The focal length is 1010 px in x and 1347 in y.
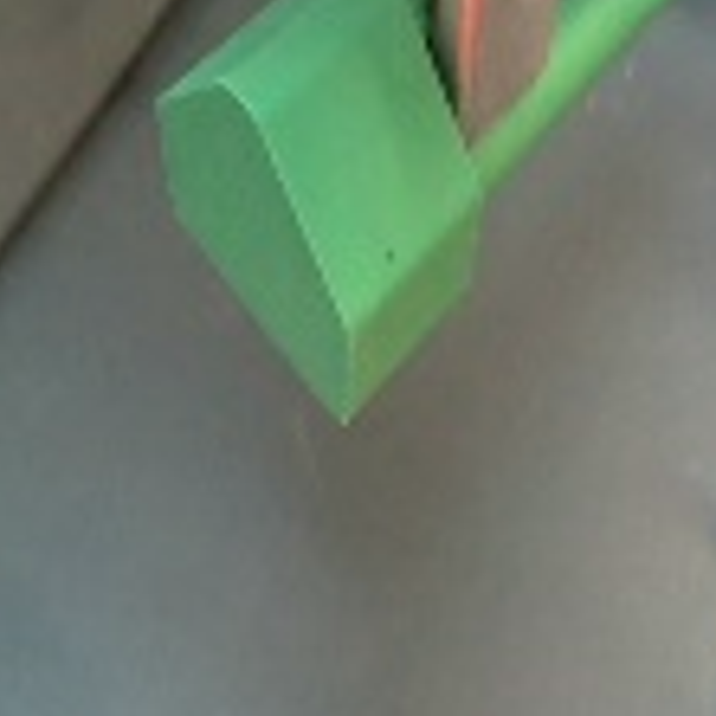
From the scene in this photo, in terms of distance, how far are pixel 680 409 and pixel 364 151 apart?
0.509 feet

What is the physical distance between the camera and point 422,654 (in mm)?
239

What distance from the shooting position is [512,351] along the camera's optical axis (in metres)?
0.270

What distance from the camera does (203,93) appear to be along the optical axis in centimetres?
14.2

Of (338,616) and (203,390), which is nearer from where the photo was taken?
(338,616)

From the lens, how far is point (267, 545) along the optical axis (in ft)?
0.811

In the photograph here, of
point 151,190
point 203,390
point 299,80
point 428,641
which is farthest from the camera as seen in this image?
point 151,190

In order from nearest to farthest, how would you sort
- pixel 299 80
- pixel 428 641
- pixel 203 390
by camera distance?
pixel 299 80
pixel 428 641
pixel 203 390

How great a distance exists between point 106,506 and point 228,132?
12.8 cm

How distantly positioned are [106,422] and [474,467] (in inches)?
3.66

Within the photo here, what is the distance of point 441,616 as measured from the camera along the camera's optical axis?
242 millimetres

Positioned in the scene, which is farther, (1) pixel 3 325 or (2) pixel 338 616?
(1) pixel 3 325

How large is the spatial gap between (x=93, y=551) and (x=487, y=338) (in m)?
0.108

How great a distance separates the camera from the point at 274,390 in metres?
0.263

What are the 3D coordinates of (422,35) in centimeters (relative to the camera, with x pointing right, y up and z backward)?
(0.9, 3.5, -14.3)

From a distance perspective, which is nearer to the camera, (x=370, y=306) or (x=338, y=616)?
(x=370, y=306)

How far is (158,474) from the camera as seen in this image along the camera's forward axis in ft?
0.830

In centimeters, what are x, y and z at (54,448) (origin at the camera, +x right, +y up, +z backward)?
(-7.5, -1.7, -25.5)

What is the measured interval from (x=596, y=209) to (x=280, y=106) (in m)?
0.174

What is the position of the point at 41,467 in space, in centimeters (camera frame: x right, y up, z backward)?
(-7.8, -2.0, -25.3)

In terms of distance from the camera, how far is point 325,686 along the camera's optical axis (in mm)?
235

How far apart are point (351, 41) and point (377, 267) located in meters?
0.024

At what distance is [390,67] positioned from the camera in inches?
5.50
